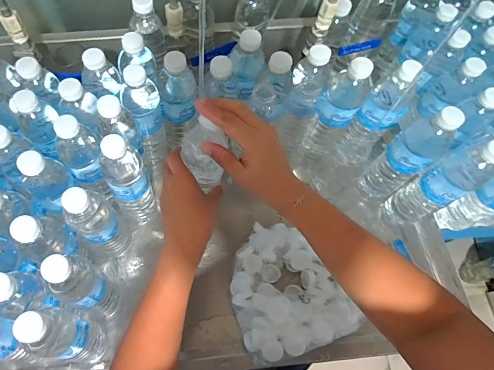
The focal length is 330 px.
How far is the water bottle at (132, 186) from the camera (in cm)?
50.9
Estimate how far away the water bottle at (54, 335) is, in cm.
42.8
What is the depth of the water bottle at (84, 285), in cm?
45.4
